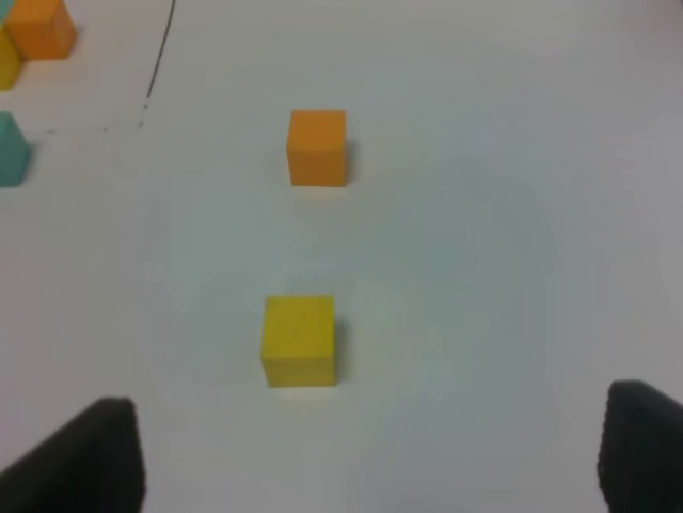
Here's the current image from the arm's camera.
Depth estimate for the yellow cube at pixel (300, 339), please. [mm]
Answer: About 352 mm.
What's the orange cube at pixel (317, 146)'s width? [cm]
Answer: About 4.0 cm.
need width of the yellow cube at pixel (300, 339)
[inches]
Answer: About 1.6 in.
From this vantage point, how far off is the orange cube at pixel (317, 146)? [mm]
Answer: About 434 mm.
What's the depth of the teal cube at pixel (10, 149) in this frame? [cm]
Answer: About 44.9 cm.
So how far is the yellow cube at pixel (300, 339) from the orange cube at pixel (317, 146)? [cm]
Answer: About 14.4 cm.
